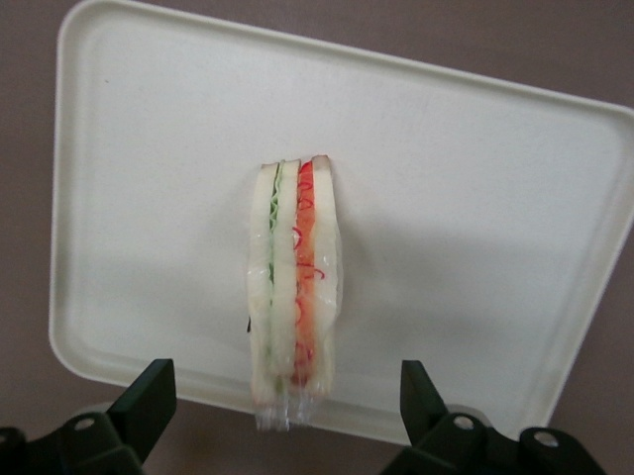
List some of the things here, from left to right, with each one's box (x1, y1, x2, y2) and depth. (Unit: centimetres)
- white tray: [50, 0, 634, 442], 26.0 cm
- wrapped sandwich: [248, 155, 343, 429], 20.9 cm

